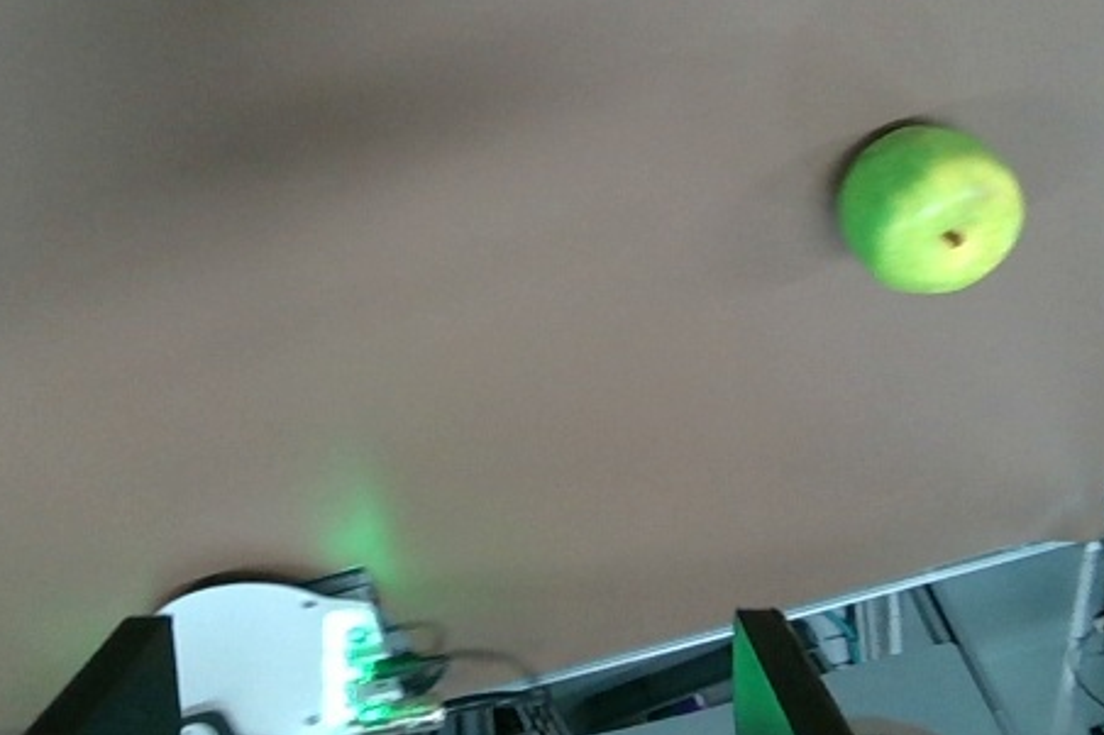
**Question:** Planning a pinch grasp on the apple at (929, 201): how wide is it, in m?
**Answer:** The width across the apple at (929, 201) works out to 0.087 m.

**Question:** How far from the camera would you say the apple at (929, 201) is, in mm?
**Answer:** Looking through the camera, the apple at (929, 201) is about 441 mm away.

